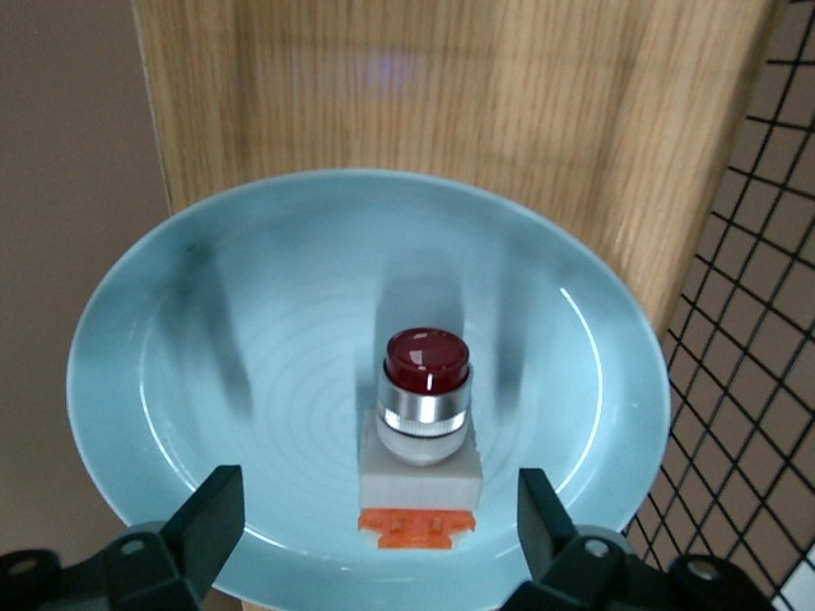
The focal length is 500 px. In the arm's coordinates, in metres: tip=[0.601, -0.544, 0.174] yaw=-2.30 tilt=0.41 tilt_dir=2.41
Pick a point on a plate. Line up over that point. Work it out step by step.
Plate: at (231, 340)
Going straight down, the gripper lands at: (380, 497)
Error right in the image: about -0.047 m
Error up in the image: about 0.049 m
Image right, in the arm's axes = (cos(yaw), sin(yaw)) = (cos(-2.30), sin(-2.30)) = (-0.666, -0.746)
Image up, in the arm's axes = (-sin(yaw), cos(yaw)) = (0.746, -0.666)
Move = error right * image right + error up * image up = -0.047 * (-0.666, -0.746) + 0.049 * (0.746, -0.666) = (0.068, 0.002) m
Goal = tip + move = (0.601, -0.544) + (0.068, 0.002) = (0.669, -0.542) m
Length of the move = sqrt(0.068^2 + 0.002^2) = 0.068 m
Lined up before moving (within 0.02 m)? 0.068 >= 0.02, so no
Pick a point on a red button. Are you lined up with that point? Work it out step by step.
Red button: at (425, 359)
Going straight down, the gripper lands at: (380, 497)
Error right in the image: about 0.016 m
Error up in the image: about 0.054 m
Image right, in the arm's axes = (cos(yaw), sin(yaw)) = (cos(-2.30), sin(-2.30)) = (-0.666, -0.746)
Image up, in the arm's axes = (-sin(yaw), cos(yaw)) = (0.746, -0.666)
Move = error right * image right + error up * image up = 0.016 * (-0.666, -0.746) + 0.054 * (0.746, -0.666) = (0.030, -0.048) m
Goal = tip + move = (0.601, -0.544) + (0.030, -0.048) = (0.631, -0.592) m
Length of the move = sqrt(0.030^2 + (-0.048)^2) = 0.057 m
Lined up (within 0.02 m)? 0.057 >= 0.02, so no
